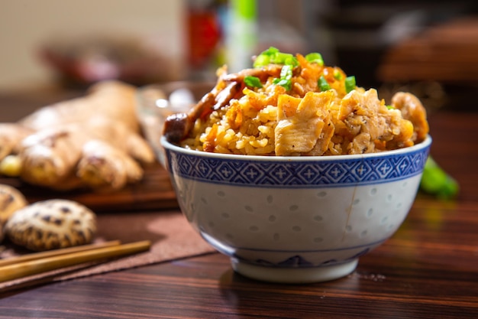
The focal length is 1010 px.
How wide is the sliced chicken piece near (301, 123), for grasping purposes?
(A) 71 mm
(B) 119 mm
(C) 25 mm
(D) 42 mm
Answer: C
